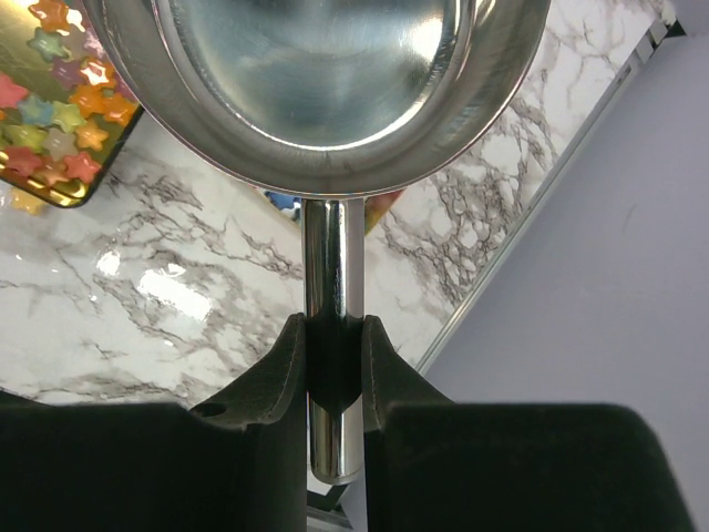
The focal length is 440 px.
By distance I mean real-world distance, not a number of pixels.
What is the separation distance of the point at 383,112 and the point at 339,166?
0.02 meters

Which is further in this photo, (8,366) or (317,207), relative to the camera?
(8,366)

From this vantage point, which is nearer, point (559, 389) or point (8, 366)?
point (8, 366)

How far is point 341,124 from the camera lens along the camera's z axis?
12.3 centimetres

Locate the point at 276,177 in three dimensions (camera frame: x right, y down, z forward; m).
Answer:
(-0.022, -0.025, 0.119)

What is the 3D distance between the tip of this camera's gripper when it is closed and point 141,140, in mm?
267

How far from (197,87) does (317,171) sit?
0.126ft

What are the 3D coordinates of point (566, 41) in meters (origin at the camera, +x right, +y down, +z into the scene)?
(0.226, -0.245, 0.464)

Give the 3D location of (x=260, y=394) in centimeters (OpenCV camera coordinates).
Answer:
(-1.9, 2.4, 8.4)

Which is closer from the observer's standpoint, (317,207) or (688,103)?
(317,207)

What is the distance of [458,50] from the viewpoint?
120 millimetres

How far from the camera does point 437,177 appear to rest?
0.45m

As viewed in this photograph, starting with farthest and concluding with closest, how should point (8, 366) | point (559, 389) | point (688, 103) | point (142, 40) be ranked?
point (688, 103) → point (559, 389) → point (8, 366) → point (142, 40)

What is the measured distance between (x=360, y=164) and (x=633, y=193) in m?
0.47

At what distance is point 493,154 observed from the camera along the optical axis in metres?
0.47

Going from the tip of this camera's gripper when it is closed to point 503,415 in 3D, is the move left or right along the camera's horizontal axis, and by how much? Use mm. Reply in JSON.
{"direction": "right", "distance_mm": 18}

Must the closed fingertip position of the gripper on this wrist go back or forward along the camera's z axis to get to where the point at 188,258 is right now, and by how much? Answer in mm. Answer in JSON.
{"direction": "forward", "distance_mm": 221}

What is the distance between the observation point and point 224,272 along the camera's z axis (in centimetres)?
38.5

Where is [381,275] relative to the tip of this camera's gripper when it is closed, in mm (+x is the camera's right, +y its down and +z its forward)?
(31, -12, 304)

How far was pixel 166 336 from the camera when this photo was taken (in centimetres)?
38.0

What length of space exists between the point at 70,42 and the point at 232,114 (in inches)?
9.93

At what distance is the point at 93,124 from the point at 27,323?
0.16 metres

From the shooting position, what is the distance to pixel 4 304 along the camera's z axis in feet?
1.06

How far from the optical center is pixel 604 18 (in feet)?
1.56

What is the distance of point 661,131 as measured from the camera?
19.43 inches

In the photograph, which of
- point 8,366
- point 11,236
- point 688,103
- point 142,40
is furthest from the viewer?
point 688,103

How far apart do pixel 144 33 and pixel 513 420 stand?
120mm
